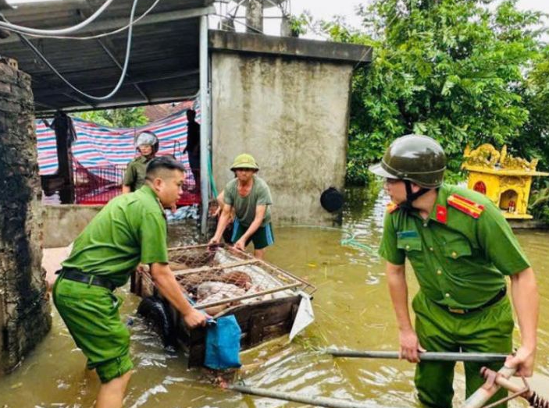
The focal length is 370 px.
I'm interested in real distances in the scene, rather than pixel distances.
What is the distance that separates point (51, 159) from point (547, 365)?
13.5 meters

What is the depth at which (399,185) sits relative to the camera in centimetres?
237

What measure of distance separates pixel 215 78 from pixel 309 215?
11.6 ft

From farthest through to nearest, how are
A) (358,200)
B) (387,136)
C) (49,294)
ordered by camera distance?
(358,200) > (387,136) > (49,294)

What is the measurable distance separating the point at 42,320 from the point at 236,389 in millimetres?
2221

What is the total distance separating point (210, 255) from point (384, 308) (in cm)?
236

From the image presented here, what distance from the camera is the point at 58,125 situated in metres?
10.4

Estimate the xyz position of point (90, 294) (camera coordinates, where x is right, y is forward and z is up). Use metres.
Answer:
(-1.33, 2.58, -0.65)

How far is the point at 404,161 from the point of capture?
90.9 inches

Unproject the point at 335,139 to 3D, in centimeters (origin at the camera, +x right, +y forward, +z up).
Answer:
(130, 805, 142)

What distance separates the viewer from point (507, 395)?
8.10 ft

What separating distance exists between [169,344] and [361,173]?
10.5 meters

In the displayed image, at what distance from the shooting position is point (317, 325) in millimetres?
4377

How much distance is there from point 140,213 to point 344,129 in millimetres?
6199

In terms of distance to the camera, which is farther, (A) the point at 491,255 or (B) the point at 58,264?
(B) the point at 58,264

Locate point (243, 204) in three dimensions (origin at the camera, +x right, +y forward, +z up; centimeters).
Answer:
(-45, 512, 0)

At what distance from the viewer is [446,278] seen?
7.99 ft

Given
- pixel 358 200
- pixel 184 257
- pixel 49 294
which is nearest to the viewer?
pixel 49 294

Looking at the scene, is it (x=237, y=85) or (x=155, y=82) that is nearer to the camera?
(x=237, y=85)

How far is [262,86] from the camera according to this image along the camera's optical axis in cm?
749

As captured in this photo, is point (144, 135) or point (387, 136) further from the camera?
point (387, 136)

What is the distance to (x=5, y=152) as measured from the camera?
9.90 feet

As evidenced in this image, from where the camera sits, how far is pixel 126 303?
4.74 m
